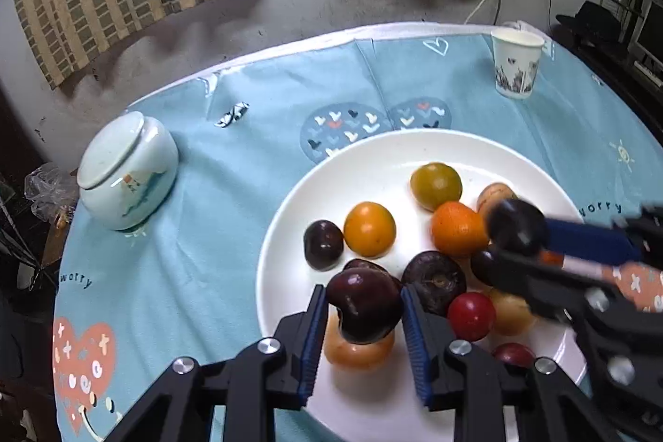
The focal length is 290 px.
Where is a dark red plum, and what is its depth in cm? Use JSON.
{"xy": [364, 307], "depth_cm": 10.8}
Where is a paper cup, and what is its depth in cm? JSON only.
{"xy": [516, 62], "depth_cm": 27.4}
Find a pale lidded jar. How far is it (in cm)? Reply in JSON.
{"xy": [126, 174], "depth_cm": 20.5}
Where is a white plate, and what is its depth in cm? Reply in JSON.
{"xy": [378, 419], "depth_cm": 14.5}
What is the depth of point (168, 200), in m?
0.260
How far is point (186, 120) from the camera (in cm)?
32.9
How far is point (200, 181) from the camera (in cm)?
26.9
